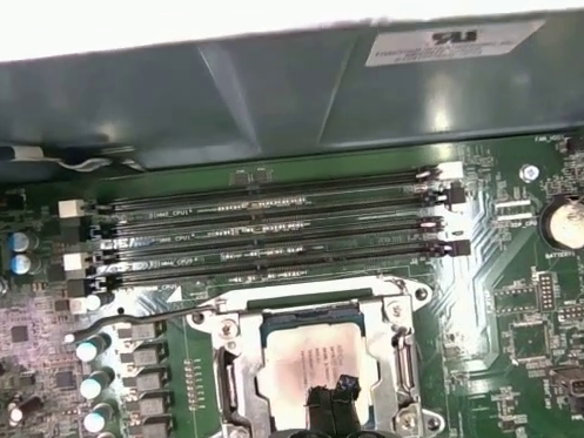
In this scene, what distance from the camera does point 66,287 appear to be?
0.646ft

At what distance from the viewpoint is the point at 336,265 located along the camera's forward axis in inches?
7.72

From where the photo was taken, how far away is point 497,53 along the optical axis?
9.6 cm

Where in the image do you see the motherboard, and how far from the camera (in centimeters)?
(538, 327), 19.8 centimeters

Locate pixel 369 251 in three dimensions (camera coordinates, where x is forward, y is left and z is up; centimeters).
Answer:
(19.6, -3.3, -1.4)

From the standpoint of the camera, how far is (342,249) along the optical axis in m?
0.196

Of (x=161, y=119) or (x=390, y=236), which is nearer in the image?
(x=161, y=119)

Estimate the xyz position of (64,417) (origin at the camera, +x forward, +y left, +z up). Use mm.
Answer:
(196, 96, -84)

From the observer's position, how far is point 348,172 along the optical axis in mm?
197

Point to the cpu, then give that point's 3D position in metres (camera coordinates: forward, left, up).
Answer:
[303, 362], at (0.189, -0.005, -0.058)

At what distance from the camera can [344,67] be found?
9.8 centimetres

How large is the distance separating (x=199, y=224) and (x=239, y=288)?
3.1 centimetres

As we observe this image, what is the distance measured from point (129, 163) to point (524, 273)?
0.573 feet

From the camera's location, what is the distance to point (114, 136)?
15.3cm

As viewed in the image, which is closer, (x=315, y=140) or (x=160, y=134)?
(x=160, y=134)

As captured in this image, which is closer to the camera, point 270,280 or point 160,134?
point 160,134

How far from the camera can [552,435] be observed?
0.197m

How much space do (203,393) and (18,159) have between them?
11.6 cm

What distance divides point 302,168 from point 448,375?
0.109 meters
